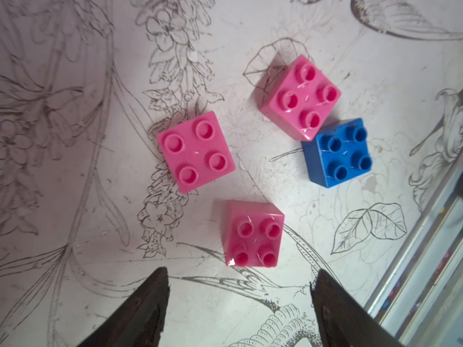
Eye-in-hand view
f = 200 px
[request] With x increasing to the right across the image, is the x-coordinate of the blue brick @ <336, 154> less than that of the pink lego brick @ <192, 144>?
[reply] No.
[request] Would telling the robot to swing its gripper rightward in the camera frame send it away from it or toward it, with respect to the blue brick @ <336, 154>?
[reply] Toward it.
